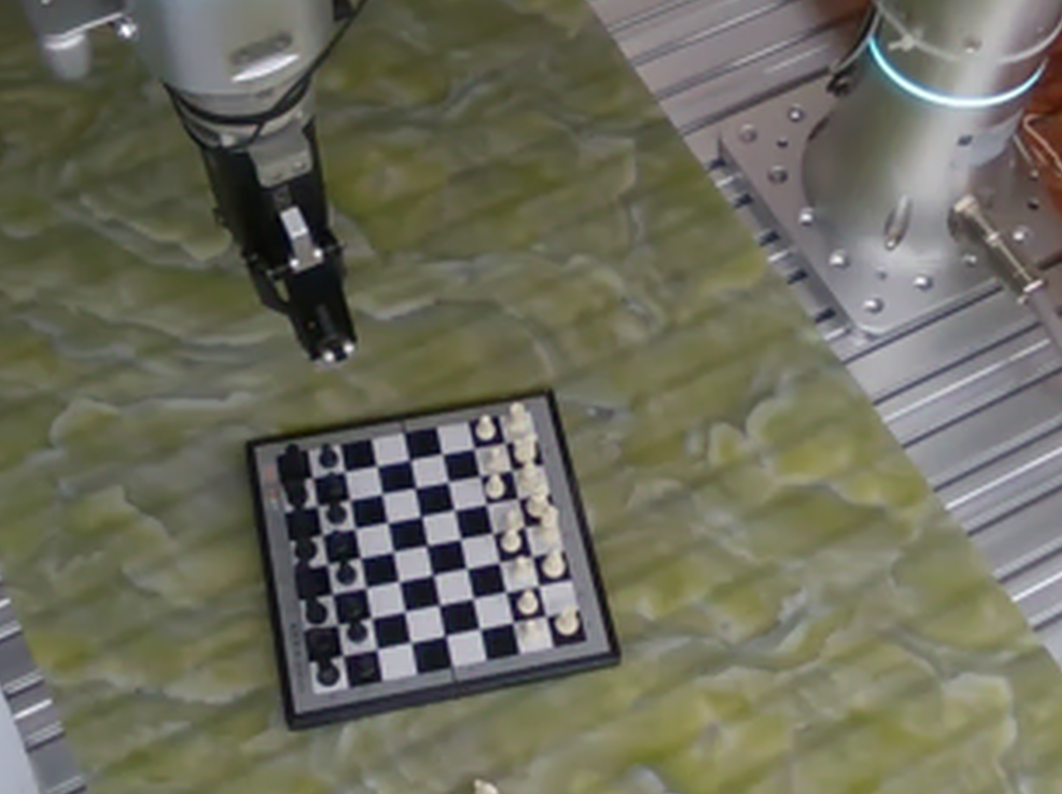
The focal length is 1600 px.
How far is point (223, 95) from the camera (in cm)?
73.9
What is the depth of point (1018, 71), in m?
1.062
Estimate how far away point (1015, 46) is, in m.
1.036
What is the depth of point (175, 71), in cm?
73.0
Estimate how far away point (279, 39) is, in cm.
72.1
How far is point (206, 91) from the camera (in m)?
0.737
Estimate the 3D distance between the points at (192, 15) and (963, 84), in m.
0.567
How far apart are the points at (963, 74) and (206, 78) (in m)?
0.544
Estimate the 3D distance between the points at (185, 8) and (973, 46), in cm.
55.0
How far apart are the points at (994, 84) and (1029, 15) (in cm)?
6.3
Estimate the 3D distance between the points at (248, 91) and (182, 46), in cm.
3.9
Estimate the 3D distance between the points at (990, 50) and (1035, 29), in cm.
3.0
